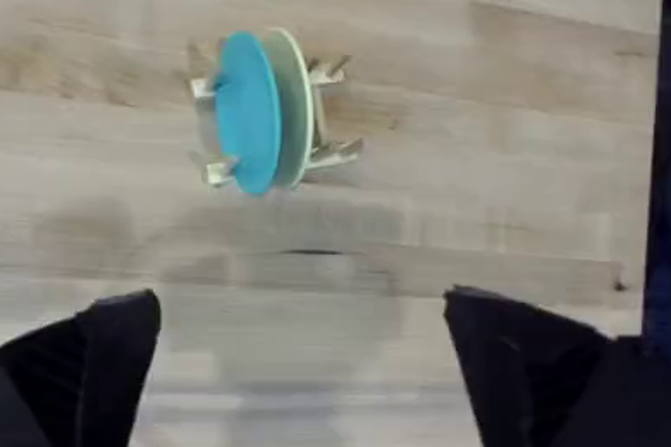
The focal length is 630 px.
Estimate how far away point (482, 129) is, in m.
0.574
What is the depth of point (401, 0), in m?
0.554
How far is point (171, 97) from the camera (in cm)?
50.2
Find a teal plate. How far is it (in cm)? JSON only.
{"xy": [246, 95], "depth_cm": 44.2}
